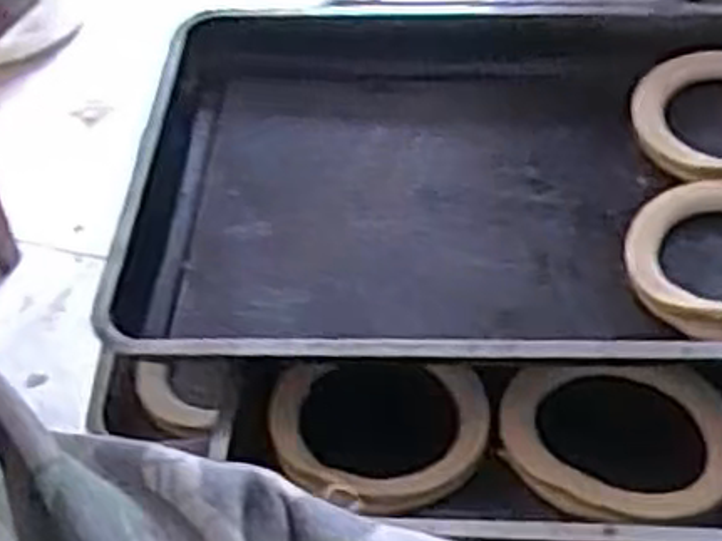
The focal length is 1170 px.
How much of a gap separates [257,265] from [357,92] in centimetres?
27.7

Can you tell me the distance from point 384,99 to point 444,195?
172 millimetres

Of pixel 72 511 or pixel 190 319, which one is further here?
pixel 190 319

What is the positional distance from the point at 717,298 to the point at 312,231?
13.21 inches

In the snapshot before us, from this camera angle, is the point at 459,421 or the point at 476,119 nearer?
the point at 459,421

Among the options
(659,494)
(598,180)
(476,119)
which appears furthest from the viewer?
(476,119)

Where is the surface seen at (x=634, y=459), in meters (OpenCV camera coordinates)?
(0.243, 0.168, 1.028)

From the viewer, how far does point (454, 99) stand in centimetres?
114.4

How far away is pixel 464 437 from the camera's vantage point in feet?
2.879

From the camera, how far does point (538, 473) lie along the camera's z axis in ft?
2.723

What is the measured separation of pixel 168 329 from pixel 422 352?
191 mm

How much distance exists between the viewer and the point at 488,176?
1039 millimetres

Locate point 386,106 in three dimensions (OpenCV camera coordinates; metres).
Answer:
(0.025, -0.160, 1.147)

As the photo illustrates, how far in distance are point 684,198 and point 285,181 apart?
13.58 inches

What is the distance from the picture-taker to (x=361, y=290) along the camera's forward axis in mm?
930

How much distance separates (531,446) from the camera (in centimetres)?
84.1

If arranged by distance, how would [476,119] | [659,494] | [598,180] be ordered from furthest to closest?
[476,119] > [598,180] > [659,494]

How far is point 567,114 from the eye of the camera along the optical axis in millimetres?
1118

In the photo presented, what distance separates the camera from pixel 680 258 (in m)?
0.929

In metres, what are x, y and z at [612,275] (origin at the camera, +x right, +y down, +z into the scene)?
(0.198, 0.004, 0.915)

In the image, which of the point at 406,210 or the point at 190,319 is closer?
the point at 190,319

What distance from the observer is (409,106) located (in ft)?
3.768

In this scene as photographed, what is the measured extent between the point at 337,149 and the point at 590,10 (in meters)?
0.321
